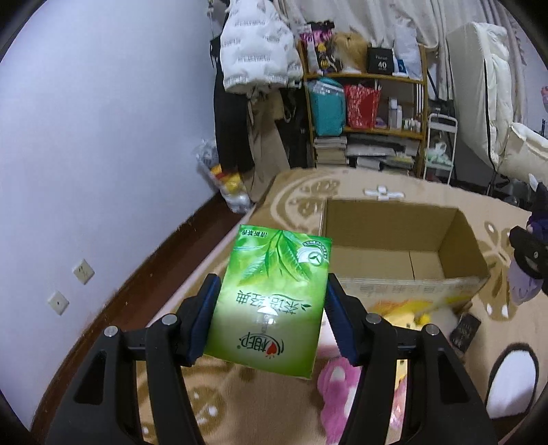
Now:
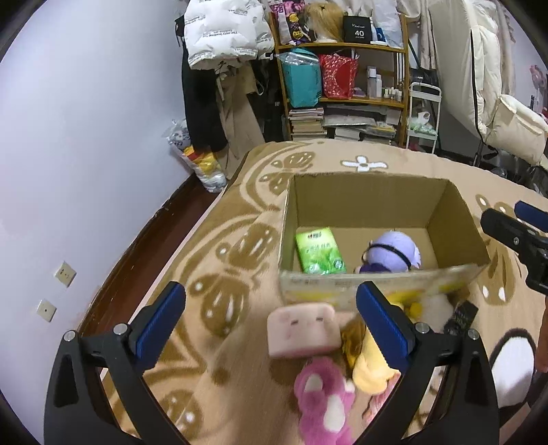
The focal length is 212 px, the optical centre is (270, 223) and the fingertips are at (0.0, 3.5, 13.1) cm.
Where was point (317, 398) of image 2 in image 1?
[340, 388]
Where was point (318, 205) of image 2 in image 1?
[346, 228]
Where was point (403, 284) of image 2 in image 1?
[413, 293]
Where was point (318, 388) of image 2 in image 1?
[342, 378]
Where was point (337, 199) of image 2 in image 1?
[362, 223]
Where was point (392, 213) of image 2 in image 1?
[408, 237]
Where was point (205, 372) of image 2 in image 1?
[232, 370]
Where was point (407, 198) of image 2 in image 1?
[421, 223]
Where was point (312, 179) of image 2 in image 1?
[342, 204]
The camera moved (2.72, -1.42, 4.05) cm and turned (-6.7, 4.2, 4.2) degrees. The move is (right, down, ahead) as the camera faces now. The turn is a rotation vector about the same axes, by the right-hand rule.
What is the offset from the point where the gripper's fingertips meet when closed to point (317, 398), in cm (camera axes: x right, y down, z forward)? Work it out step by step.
In image 1: (340, 388)
Lens distortion: too large to triangulate
Estimated depth ≈ 13.4 cm
Right of the camera ≈ 4.1 cm
Down from the camera ≈ 15.4 cm
Offset = (right, down, depth) − fingertips = (4.1, 15.4, 13.4) − (0.0, 3.5, 13.1) = (4.1, 11.9, 0.3) cm
Between the fingers? no
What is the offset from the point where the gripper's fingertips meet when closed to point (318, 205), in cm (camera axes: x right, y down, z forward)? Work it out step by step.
In image 1: (346, 228)
Lens distortion: small
Without the rotation = (346, 228) rotated by (6.7, -4.2, -4.2) degrees = (329, 198)
Parallax in x = 329 − 318 = 11 px
Pixels from centre = 329 − 270 = 59 px
Depth = (focal length × move right − pixels from centre × move ahead) ÷ parallax = (212 × 2.72 − 59 × 4.05) ÷ 11 = (576.64 − 238.95) ÷ 11 = 337.69 ÷ 11 = 30.7 cm
Right of the camera ≈ 7.1 cm
Down from the camera ≈ -2.7 cm
Offset = (right, down, depth) − fingertips = (7.1, -2.7, 30.7) − (0.0, 3.5, 13.1) = (7.1, -6.2, 17.6) cm
Between the fingers? no
